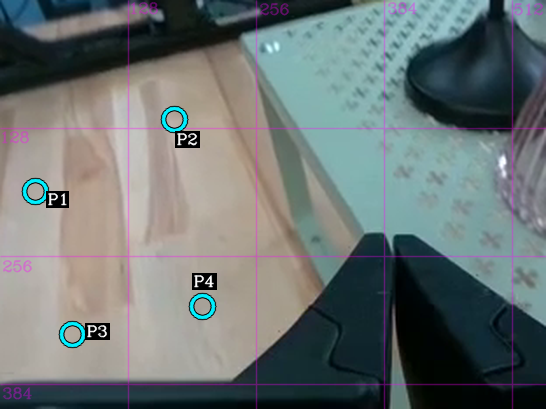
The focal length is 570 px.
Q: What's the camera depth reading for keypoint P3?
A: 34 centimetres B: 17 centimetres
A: A
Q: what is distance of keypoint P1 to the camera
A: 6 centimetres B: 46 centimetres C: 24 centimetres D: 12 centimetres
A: B
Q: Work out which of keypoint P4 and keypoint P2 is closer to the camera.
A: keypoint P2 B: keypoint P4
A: B
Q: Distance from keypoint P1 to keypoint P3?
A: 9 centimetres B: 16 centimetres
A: B
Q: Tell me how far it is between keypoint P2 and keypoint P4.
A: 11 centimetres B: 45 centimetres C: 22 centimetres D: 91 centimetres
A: C
